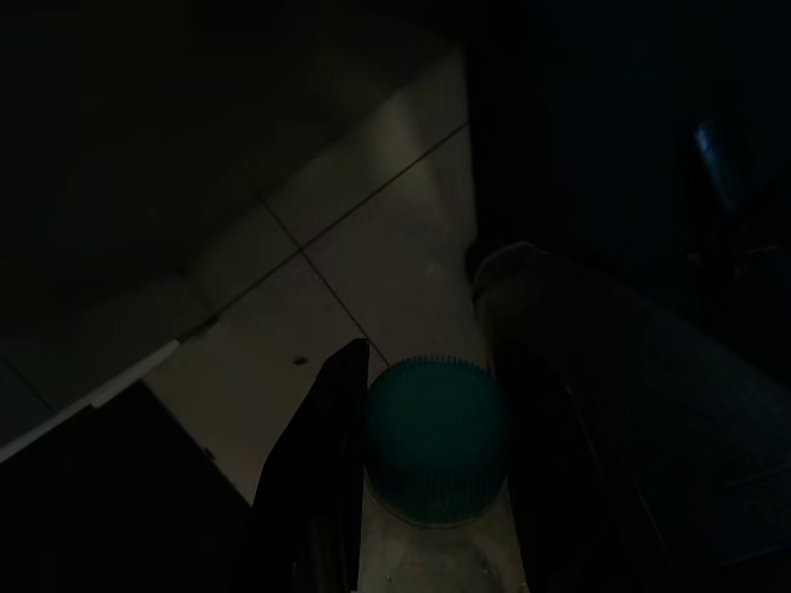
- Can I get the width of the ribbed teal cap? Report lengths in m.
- 0.024 meters
